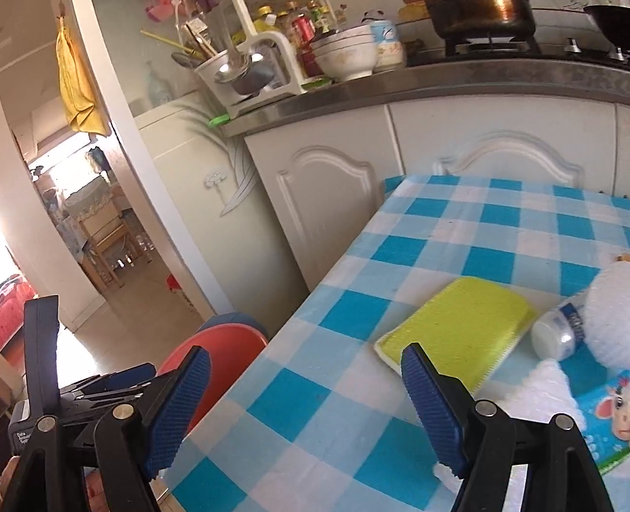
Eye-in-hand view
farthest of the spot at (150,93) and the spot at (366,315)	the spot at (150,93)
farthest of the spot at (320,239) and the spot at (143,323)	the spot at (143,323)
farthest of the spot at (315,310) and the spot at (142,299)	the spot at (142,299)
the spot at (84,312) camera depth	197 centimetres
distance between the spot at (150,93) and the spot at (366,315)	74 centimetres
